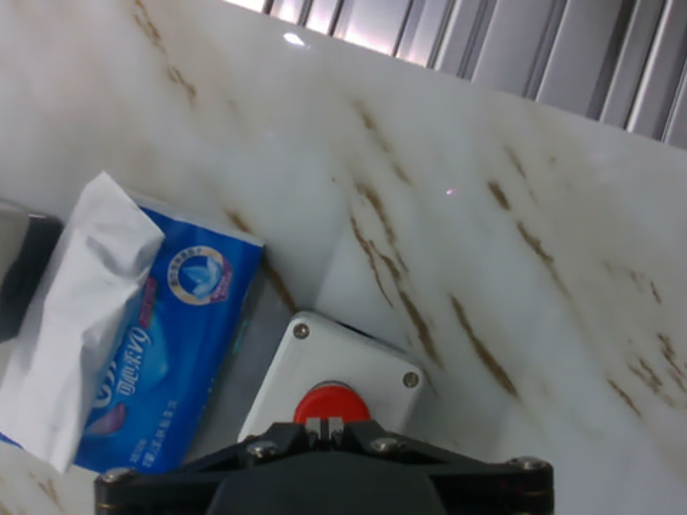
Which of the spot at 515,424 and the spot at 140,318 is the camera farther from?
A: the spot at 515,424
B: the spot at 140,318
A
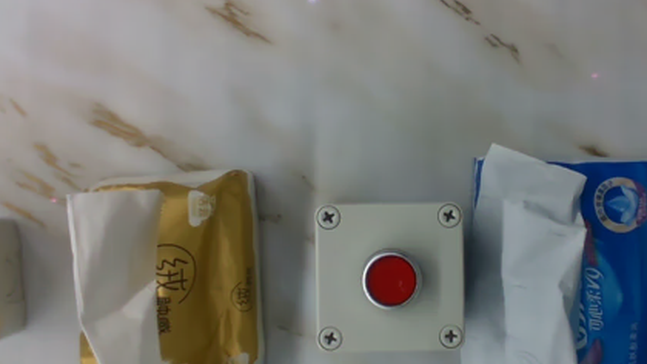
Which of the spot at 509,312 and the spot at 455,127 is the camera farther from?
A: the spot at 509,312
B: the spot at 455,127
B
